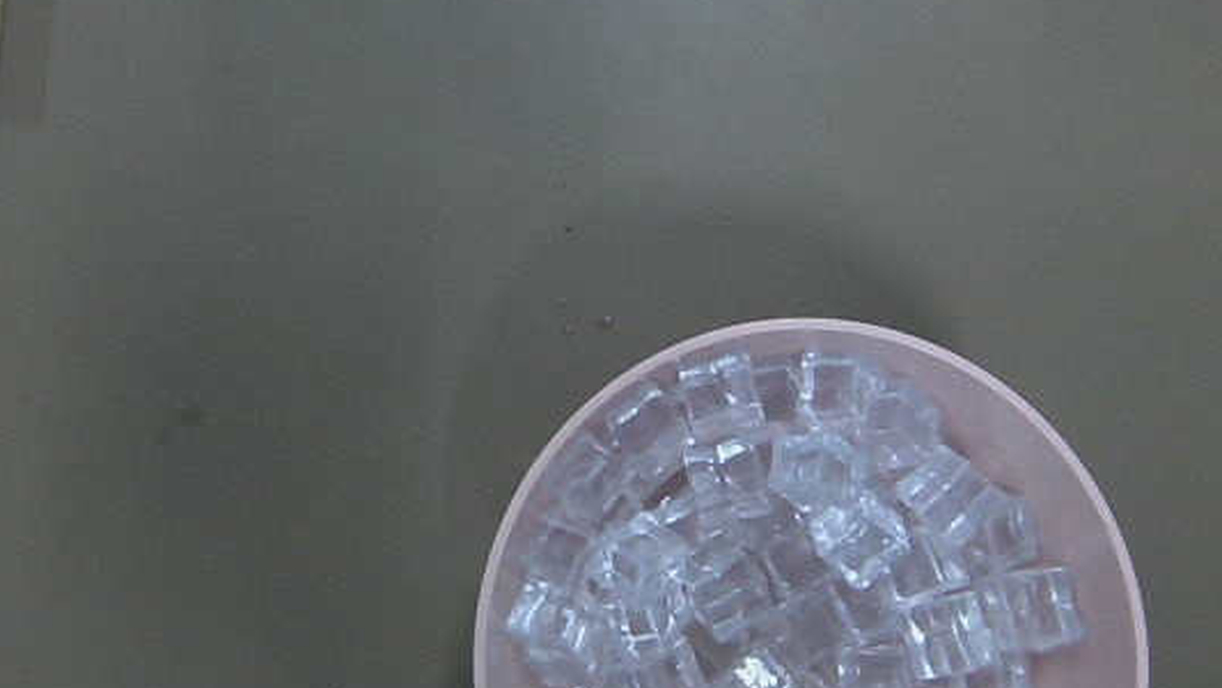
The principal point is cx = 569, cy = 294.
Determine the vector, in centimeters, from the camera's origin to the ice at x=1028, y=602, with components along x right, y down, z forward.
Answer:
(14.8, 9.9, 34.1)
